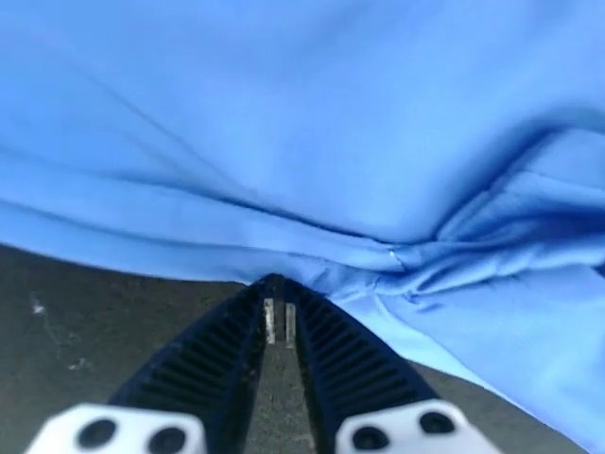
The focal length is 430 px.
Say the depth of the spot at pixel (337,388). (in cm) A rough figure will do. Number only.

9

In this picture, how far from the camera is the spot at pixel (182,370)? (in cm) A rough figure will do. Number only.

9

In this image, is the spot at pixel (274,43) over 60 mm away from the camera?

Yes

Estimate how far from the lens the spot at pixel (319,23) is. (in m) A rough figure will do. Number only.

0.10

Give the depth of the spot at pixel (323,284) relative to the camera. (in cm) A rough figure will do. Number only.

13

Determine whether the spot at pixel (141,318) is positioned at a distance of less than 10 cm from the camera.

No

